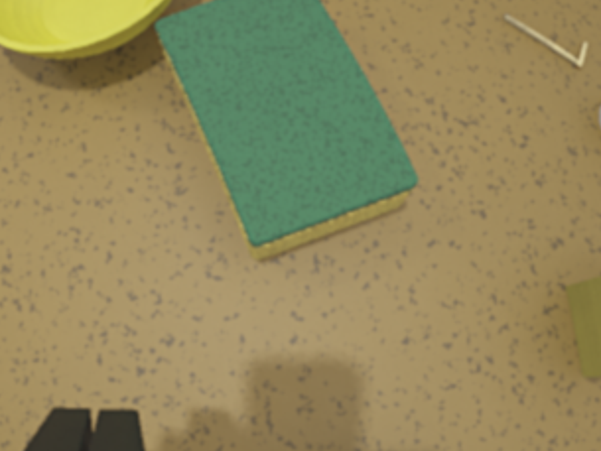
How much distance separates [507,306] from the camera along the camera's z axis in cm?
23.7

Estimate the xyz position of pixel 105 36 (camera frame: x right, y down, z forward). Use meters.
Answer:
(-0.077, -0.083, 0.213)

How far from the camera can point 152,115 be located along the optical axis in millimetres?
248

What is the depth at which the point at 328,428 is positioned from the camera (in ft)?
0.716

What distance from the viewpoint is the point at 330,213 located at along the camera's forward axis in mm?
208

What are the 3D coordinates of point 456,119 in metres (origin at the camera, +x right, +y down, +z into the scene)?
(0.076, -0.052, 0.258)

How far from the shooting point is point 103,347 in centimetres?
21.9

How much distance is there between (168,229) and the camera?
234mm

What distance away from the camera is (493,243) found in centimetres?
24.4

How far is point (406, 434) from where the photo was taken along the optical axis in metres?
0.220

